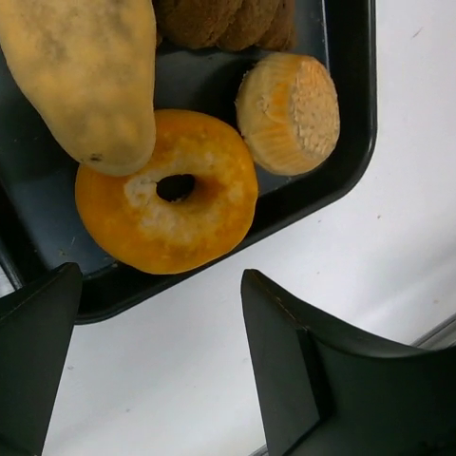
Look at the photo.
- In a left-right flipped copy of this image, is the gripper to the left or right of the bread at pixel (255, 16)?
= right
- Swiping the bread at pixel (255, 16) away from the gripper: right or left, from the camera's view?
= right
